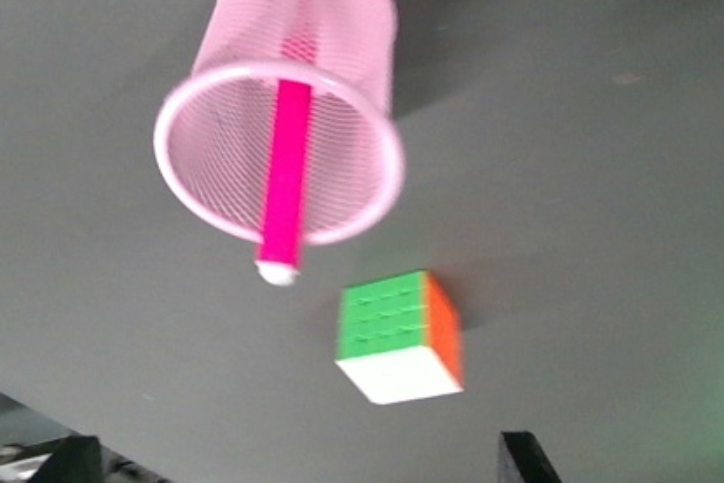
> What's the depth of the multicoloured cube in this frame?
Depth: 0.416 m.
> Do you see a pink marker anywhere? Return a boolean.
true
